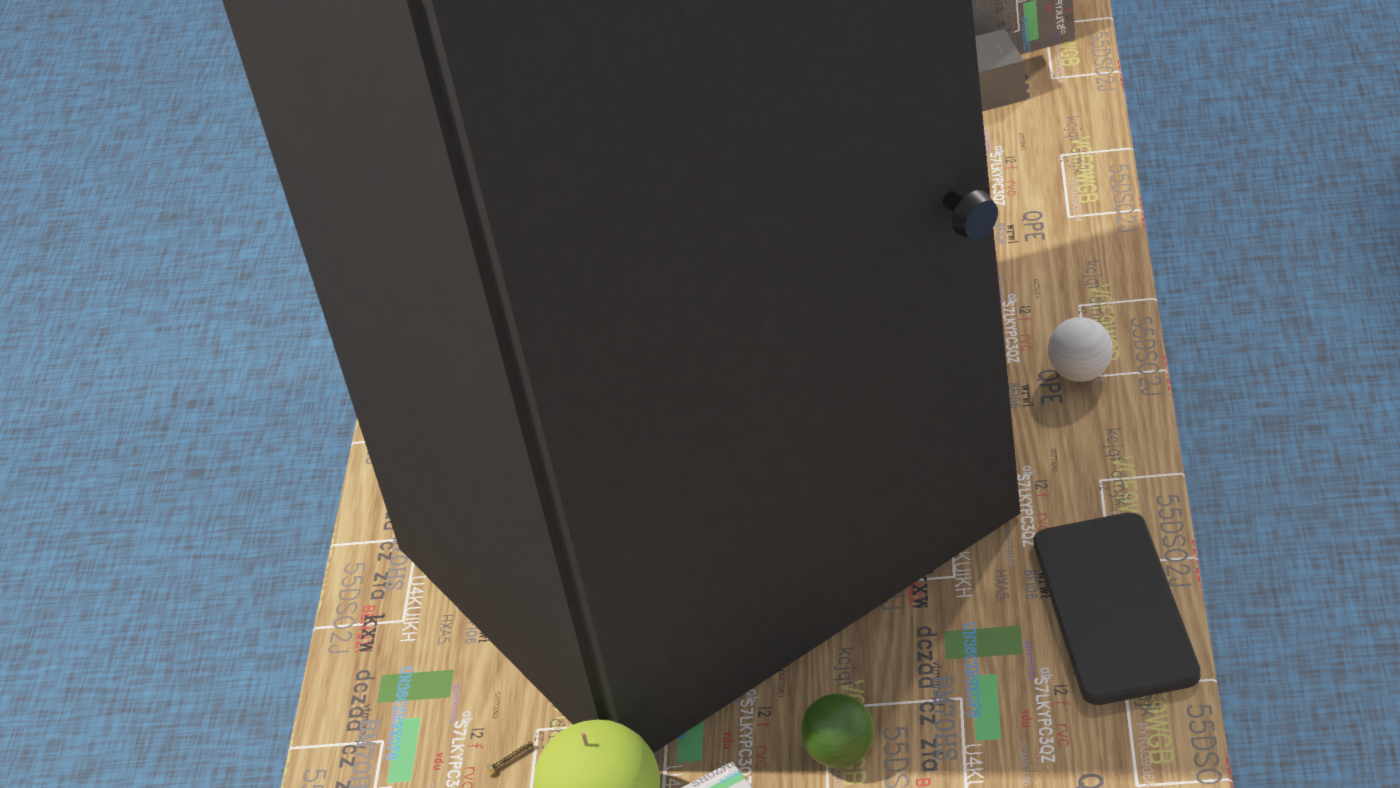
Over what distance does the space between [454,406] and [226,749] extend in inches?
51.62

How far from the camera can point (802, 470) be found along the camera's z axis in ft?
4.783

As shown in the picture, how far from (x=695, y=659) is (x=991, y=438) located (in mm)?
232

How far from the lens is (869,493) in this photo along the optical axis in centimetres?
150.4

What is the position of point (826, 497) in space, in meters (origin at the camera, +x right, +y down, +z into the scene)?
(0.074, 0.061, 1.482)

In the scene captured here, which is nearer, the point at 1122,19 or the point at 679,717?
the point at 679,717

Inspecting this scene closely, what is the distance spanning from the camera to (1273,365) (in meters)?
2.816

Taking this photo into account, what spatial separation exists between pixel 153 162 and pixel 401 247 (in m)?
2.210

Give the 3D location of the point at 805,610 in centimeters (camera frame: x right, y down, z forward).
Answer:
(6.3, 13.0, 152.2)

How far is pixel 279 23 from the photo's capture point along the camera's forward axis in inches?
52.36

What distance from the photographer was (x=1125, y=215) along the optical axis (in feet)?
5.969

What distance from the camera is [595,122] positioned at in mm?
1239

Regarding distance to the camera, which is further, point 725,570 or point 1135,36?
point 1135,36

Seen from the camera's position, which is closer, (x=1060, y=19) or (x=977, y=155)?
(x=977, y=155)

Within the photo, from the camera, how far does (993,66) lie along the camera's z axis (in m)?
1.920

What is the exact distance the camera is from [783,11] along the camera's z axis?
1.278 m

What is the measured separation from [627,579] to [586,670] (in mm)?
72
